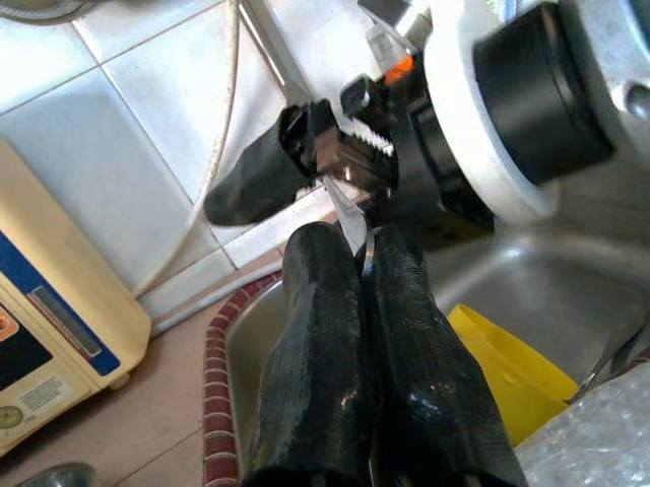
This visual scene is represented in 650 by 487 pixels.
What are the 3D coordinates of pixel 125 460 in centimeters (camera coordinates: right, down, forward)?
(-13.6, 14.4, 26.8)

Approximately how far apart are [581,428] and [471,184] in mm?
75

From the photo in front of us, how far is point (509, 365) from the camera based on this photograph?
0.261 m

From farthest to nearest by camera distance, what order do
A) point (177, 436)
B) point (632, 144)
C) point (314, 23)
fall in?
point (314, 23), point (177, 436), point (632, 144)

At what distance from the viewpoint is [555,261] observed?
46.7 cm

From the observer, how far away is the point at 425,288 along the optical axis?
0.076 metres

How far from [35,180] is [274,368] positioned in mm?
419

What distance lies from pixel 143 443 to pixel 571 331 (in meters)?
0.379

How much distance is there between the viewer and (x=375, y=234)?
0.312 feet

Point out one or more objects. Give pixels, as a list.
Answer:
- thin silver utensil (347, 218)

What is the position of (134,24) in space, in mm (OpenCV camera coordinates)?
(-211, -237, 434)

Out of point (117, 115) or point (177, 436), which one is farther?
point (117, 115)

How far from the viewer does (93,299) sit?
1.081 ft

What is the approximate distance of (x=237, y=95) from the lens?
0.477 metres

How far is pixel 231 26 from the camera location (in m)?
0.394

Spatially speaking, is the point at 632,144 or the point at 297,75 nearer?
the point at 632,144

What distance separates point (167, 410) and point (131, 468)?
0.149 feet

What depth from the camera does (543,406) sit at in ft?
0.825
